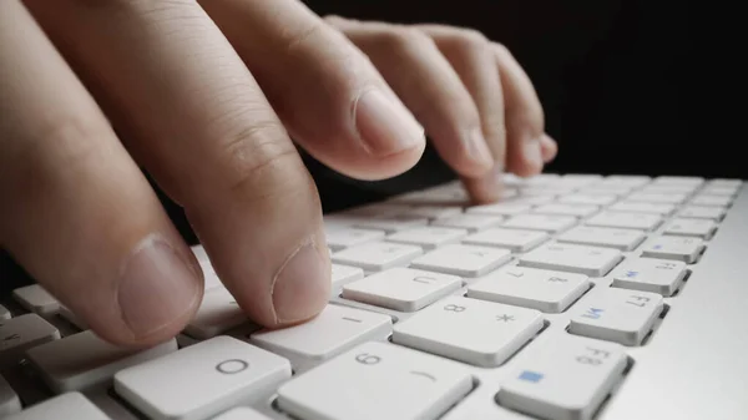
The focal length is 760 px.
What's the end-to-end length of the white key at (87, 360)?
0.016 m
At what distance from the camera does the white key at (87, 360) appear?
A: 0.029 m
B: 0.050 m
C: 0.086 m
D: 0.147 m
C
